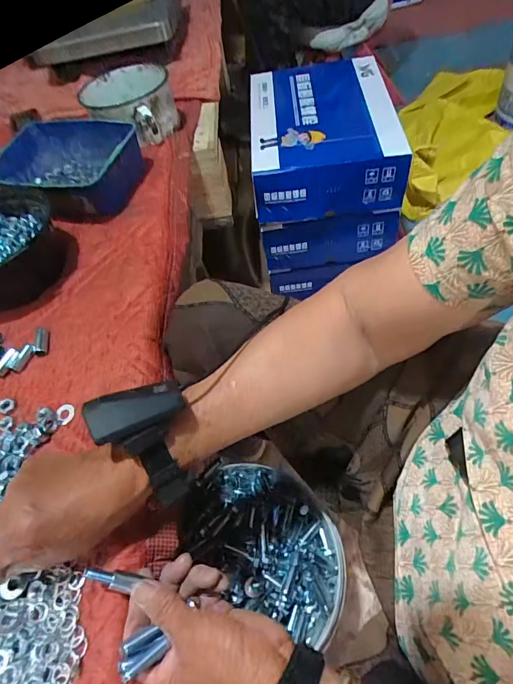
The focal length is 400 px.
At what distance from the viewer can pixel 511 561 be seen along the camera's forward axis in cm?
24.2

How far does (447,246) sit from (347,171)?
0.538 metres

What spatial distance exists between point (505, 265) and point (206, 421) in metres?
0.236

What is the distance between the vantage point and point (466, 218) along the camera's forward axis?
250mm

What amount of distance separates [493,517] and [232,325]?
263 millimetres

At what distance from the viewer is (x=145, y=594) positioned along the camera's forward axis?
0.293 m

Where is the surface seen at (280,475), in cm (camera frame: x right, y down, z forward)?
(3.6, 20.1, 60.2)

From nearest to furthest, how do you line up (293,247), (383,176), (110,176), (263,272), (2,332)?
(2,332), (110,176), (383,176), (293,247), (263,272)

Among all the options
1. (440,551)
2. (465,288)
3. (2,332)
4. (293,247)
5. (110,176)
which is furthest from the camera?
(293,247)

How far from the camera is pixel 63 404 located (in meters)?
0.418

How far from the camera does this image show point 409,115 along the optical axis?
144.9 cm

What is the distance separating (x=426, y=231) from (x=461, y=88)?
5.263 feet

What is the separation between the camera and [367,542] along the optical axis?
1.259ft

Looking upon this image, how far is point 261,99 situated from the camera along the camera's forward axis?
894 mm

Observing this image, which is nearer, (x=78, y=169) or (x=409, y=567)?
(x=409, y=567)

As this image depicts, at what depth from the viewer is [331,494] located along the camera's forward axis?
19.68 inches

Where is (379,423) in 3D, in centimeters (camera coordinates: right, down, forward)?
(12.5, 8.3, 40.6)

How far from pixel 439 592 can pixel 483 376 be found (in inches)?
6.44

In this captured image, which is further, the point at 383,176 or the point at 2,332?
the point at 383,176

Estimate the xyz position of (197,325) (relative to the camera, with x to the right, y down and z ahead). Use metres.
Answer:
(-0.060, -0.016, 0.405)

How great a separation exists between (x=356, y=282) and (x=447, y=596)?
244mm

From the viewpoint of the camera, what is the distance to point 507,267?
0.795 ft

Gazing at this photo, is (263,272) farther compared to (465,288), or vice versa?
(263,272)
